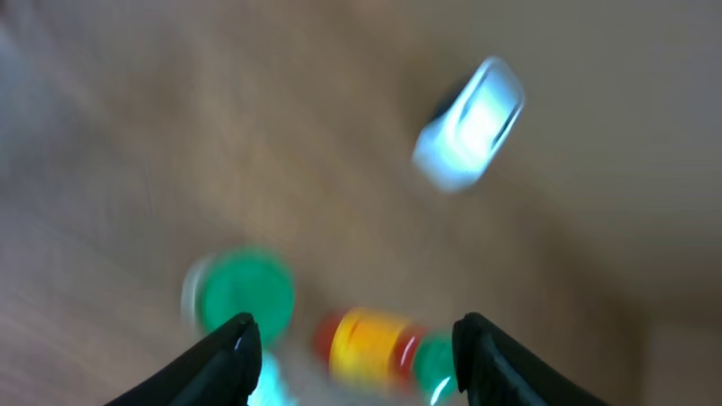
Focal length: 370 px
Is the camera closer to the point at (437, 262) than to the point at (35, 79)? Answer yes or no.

no

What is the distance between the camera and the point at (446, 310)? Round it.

20 inches

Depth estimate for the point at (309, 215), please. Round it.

16 inches

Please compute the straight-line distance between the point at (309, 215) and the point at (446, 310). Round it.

9 inches

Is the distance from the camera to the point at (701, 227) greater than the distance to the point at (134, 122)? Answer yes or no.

yes

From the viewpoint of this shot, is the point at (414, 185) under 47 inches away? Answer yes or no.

yes

